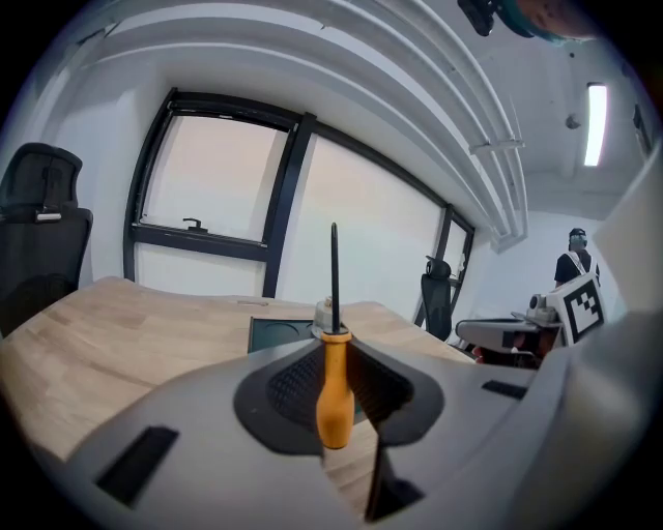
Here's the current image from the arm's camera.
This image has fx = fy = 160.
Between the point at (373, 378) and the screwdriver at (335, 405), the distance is 51mm.
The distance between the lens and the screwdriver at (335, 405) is 95mm.
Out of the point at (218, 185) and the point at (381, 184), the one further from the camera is the point at (381, 184).
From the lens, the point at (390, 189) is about 1148mm away.
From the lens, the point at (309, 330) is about 360mm away.
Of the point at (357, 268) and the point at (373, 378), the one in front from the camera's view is the point at (373, 378).
